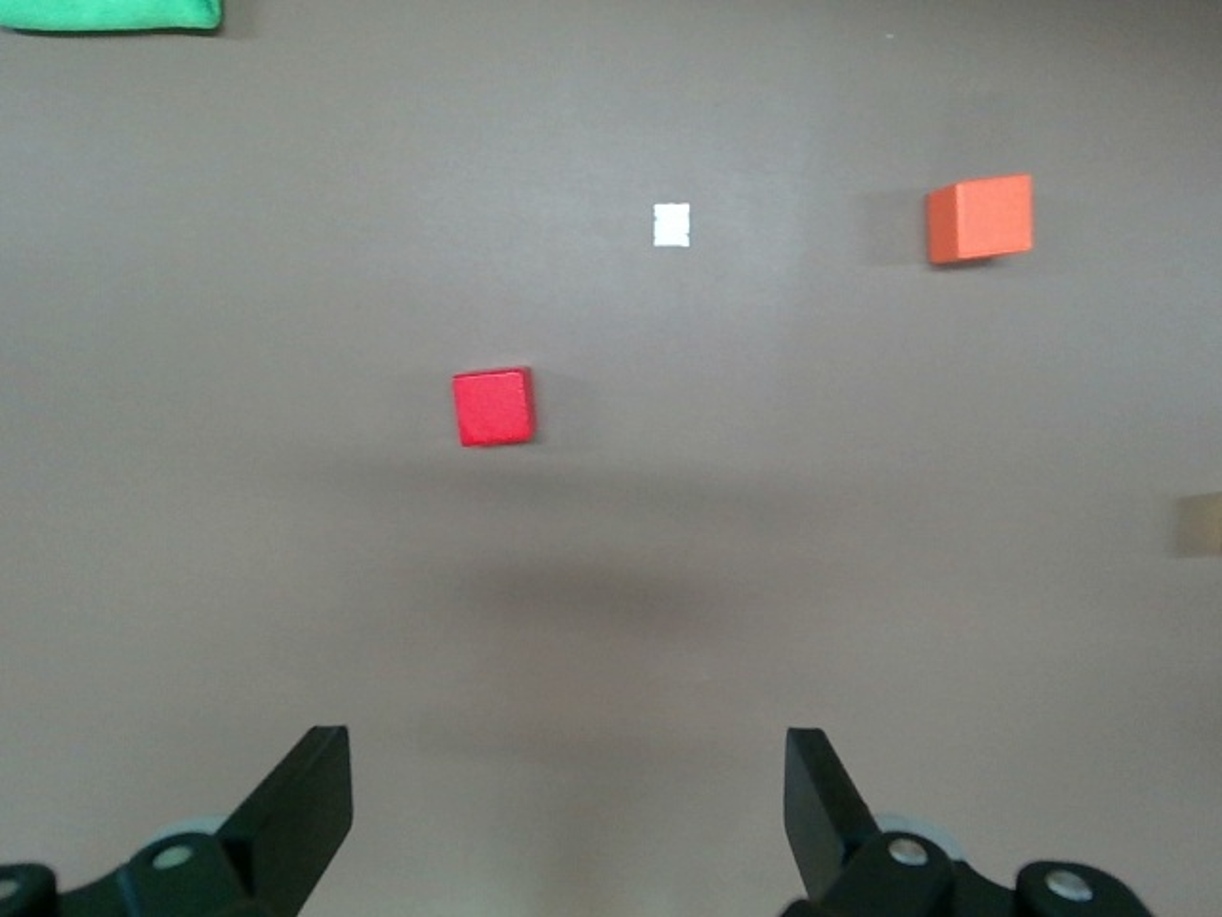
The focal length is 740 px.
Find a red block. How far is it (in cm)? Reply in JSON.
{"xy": [493, 400], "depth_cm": 50.9}
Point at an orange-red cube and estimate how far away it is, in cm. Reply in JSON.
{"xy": [978, 218], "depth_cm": 48.7}
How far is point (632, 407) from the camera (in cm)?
55.7
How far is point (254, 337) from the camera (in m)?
0.55
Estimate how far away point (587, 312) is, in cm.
54.4
